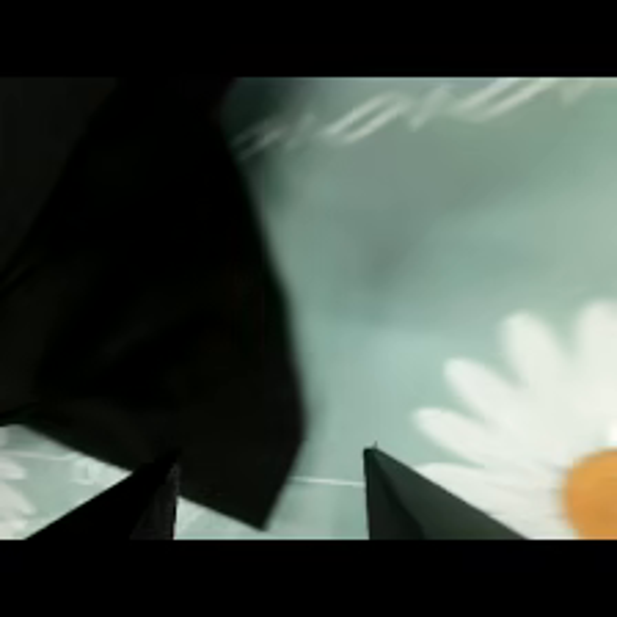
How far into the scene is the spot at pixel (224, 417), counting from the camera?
23.6cm.
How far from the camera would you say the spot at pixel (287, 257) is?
Looks like 19.7cm.
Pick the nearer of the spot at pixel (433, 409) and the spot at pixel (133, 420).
Going with the spot at pixel (433, 409).
